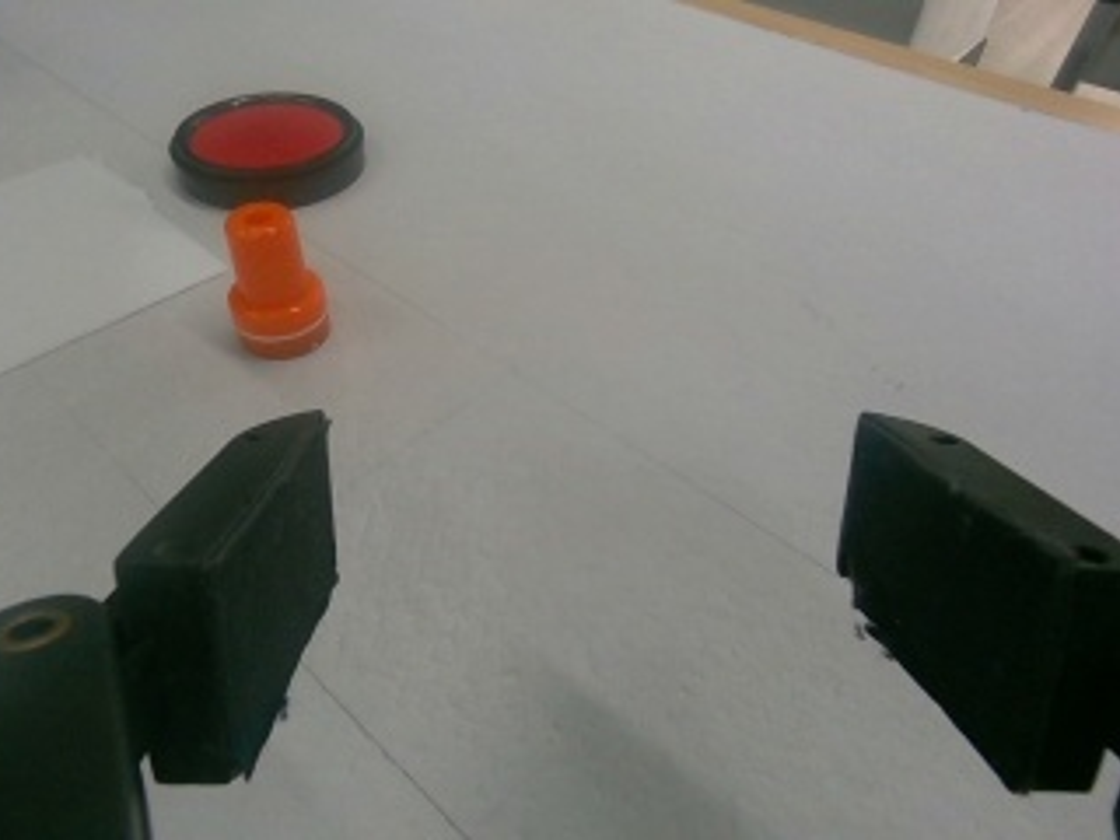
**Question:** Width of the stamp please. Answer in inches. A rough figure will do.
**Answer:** 1in

